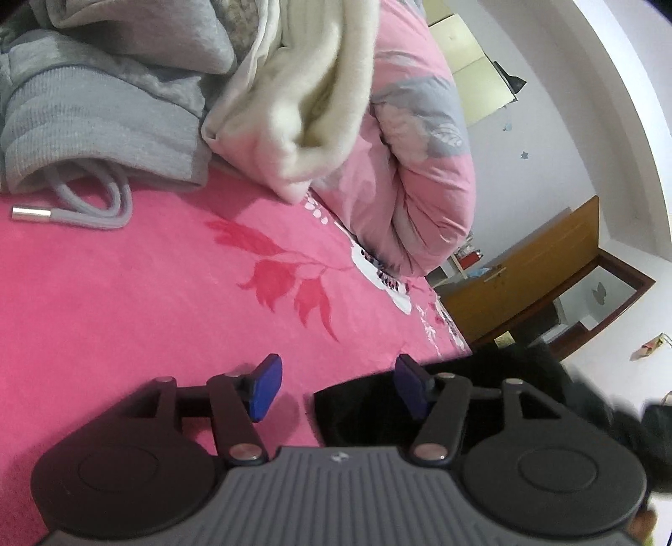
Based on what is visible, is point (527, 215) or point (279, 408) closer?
point (279, 408)

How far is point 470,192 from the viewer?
47.2 cm

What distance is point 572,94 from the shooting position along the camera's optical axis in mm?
1716

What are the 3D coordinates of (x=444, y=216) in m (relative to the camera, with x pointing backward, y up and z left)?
(-0.485, 0.118, -0.177)

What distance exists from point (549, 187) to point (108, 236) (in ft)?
9.48

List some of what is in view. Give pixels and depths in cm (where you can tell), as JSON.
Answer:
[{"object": "metal-tipped drawstring", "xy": [84, 210], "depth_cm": 10.3}, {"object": "pink bed sheet", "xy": [126, 315], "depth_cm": 10.9}, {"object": "cream garment", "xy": [303, 105], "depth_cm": 19.1}, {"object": "black garment", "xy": [366, 424]}, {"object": "grey hoodie", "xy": [97, 109], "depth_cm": 8.6}, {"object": "wooden door", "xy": [525, 277], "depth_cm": 220.1}]

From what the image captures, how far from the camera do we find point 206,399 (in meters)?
0.09

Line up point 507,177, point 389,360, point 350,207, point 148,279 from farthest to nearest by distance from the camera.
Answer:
point 507,177
point 350,207
point 389,360
point 148,279

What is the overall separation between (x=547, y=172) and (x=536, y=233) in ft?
1.84

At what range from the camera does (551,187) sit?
211.7 cm

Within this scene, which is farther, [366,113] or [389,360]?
[366,113]

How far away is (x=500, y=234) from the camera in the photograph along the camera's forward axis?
7.693 feet

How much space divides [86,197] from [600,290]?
3.60 metres

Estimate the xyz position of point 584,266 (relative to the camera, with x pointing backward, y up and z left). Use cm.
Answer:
(-227.2, 20.6, -232.4)

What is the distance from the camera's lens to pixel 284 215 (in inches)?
12.74

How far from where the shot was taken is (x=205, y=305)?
0.519 feet

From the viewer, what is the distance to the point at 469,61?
1.49 metres

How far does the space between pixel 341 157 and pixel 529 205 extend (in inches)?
103.57
